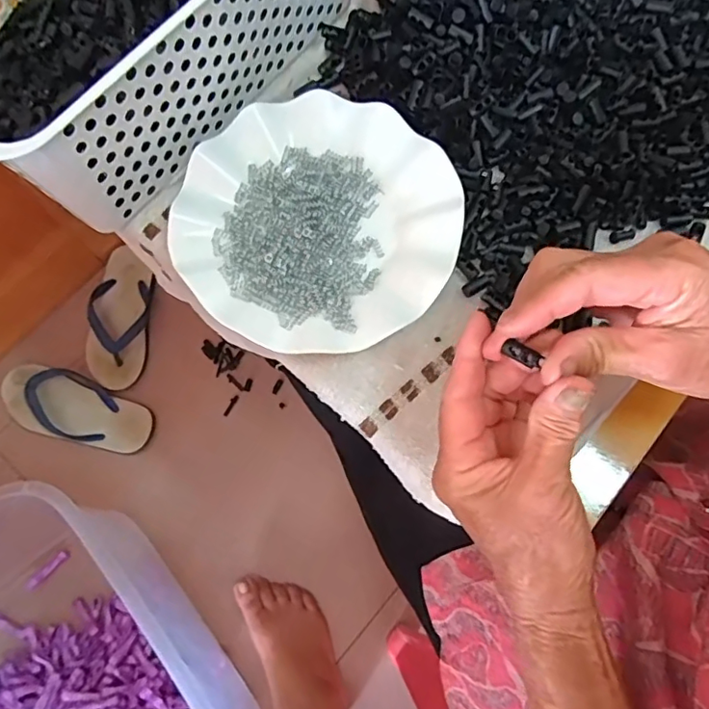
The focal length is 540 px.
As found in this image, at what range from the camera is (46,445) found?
809mm

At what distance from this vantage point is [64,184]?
0.311 m

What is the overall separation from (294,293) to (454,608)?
25.9 centimetres

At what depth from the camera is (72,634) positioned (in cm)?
74.3

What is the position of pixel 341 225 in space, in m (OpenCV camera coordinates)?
(-0.009, -0.087, 0.370)

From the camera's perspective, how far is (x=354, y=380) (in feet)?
1.151

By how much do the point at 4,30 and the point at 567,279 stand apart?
0.430m

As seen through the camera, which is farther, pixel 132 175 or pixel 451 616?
pixel 451 616

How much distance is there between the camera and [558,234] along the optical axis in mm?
364

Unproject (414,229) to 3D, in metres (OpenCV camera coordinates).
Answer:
(0.041, -0.084, 0.369)

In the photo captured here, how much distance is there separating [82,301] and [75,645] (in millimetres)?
566

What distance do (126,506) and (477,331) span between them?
2.220 ft

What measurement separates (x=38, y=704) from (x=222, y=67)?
794 mm

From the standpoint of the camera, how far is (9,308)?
2.795 ft

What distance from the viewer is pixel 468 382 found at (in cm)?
28.3

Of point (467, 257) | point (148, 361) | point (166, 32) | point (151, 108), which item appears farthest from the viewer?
point (148, 361)

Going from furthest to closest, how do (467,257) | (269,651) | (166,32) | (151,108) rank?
(269,651)
(467,257)
(151,108)
(166,32)

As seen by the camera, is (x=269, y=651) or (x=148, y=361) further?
(x=148, y=361)

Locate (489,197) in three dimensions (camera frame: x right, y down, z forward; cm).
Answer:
(9.5, -10.9, 38.1)

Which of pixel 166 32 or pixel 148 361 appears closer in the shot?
pixel 166 32

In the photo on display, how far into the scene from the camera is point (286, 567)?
82.4 centimetres

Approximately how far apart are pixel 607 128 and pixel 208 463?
68.7 centimetres

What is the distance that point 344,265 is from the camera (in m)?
0.365
